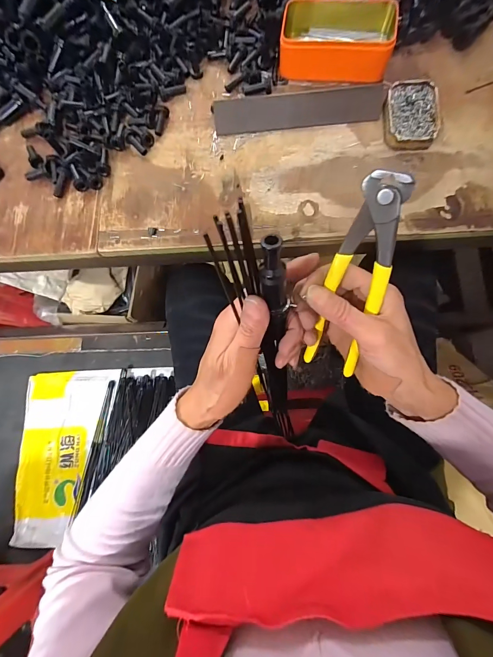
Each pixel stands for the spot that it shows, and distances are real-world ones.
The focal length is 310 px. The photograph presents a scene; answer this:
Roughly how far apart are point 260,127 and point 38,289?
60.8cm

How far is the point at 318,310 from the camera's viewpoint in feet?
0.798

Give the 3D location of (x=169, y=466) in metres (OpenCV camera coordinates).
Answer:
(-0.071, 0.127, 0.289)

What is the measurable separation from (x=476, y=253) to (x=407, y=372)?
35.02 inches

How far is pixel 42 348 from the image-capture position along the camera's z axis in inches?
44.94

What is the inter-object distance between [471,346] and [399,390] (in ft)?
3.026

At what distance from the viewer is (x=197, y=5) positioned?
0.462 meters

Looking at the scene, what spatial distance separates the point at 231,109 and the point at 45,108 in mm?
265

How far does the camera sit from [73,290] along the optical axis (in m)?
0.876

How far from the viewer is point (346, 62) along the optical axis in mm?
416

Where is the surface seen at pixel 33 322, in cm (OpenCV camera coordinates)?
(-68.9, -1.8, 100.9)

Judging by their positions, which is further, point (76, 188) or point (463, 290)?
point (463, 290)

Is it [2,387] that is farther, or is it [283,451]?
[2,387]

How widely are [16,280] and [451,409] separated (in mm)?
824

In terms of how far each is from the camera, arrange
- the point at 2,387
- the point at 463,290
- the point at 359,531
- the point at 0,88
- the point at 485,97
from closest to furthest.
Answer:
the point at 359,531 < the point at 485,97 < the point at 0,88 < the point at 463,290 < the point at 2,387

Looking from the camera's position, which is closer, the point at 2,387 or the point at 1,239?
the point at 1,239

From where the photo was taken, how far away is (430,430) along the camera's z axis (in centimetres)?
27.2

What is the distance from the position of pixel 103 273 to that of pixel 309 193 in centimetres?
67.7

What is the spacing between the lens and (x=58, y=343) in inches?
44.57

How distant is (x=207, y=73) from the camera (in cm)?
45.2

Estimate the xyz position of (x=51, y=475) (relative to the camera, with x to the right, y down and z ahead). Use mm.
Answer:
(-646, 486, 1033)

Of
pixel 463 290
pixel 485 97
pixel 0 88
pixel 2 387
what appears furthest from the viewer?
pixel 2 387

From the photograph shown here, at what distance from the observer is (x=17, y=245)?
1.373ft
